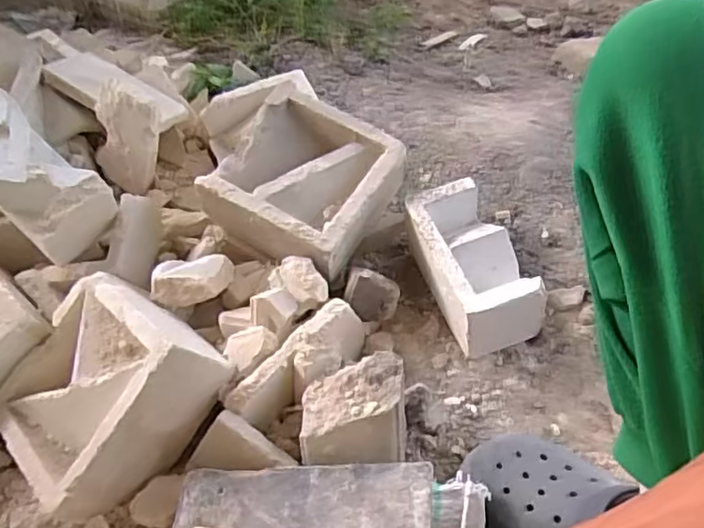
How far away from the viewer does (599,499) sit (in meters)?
0.537

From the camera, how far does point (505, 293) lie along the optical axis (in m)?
0.686

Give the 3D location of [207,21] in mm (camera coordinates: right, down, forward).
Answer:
(-277, -468, 1230)

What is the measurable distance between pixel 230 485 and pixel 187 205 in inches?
18.60

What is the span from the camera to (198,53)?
1.238m

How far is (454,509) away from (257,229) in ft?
1.332

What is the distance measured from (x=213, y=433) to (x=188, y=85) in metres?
0.639

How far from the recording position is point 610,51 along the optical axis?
36.7 cm

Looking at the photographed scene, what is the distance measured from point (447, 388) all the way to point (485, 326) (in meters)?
0.092

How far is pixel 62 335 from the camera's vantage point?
2.407ft

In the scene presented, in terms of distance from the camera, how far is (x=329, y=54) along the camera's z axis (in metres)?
1.179

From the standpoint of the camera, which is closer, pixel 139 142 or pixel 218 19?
pixel 139 142

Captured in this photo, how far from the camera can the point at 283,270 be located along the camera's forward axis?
0.776 meters

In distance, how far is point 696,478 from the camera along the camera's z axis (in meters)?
0.329

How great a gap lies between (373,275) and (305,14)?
725 millimetres

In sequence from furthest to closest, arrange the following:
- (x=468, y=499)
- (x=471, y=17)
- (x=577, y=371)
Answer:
(x=471, y=17)
(x=577, y=371)
(x=468, y=499)

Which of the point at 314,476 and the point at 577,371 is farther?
the point at 577,371

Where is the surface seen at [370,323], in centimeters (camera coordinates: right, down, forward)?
(2.3, 7.3, 77.3)

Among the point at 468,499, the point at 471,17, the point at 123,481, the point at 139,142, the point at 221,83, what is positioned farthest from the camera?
the point at 471,17

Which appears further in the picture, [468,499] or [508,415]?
[508,415]

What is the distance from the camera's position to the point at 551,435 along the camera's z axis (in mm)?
679

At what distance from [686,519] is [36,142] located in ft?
2.659

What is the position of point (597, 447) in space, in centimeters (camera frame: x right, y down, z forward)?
(26.5, 19.8, 65.8)
